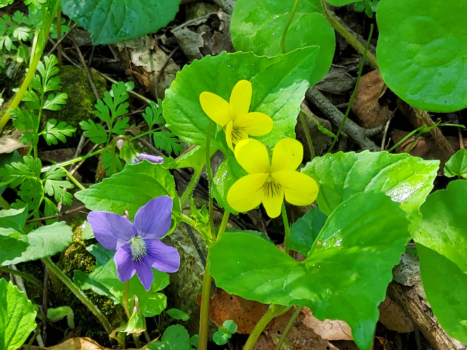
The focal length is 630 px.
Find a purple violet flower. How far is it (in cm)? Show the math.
Pixel: (138, 240)
Opposite edges: (92, 211), (177, 270)
Apparent span = sqrt((177 - 92)^2 + (270 - 211)^2) = 103 px
True span: about 2.6 cm
Depth = focal length * true span / apparent span = 630 * 2.6 / 103 = 15.9 cm
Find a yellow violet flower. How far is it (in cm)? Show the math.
Pixel: (271, 177)
Opposite edges: (232, 185), (313, 179)
Apparent span = sqrt((313 - 232)^2 + (185 - 179)^2) = 81 px
True span: about 1.9 cm
Depth = focal length * true span / apparent span = 630 * 1.9 / 81 = 14.8 cm
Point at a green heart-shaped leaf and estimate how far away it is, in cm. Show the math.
Pixel: (222, 80)
Opposite edges: (164, 109), (308, 76)
Apparent span = sqrt((308 - 164)^2 + (109 - 76)^2) = 148 px
True span: about 4.0 cm
Depth = focal length * true span / apparent span = 630 * 4.0 / 148 = 17.0 cm
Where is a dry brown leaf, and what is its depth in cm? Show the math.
Pixel: (234, 310)
Opposite edges: (196, 300), (260, 317)
Apparent span = sqrt((260 - 196)^2 + (317 - 300)^2) = 66 px
True span: about 2.1 cm
Depth = focal length * true span / apparent span = 630 * 2.1 / 66 = 20.0 cm
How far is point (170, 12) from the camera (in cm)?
22.1
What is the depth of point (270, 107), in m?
0.171
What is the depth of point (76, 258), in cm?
19.6
